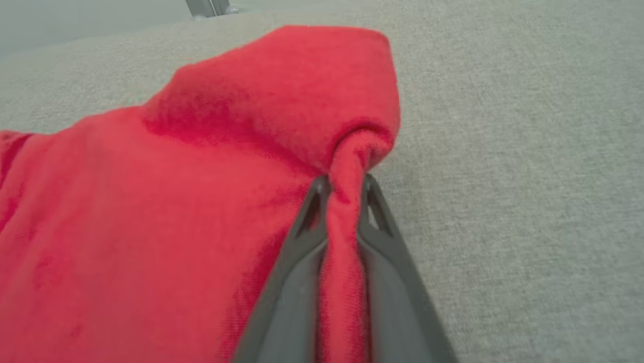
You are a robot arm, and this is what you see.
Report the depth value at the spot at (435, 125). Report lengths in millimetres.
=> 180 millimetres
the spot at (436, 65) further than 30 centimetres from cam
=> nope
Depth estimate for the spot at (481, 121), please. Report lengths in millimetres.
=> 178 millimetres
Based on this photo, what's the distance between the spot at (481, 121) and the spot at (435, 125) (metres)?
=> 0.023 metres
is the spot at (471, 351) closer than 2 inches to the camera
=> nope
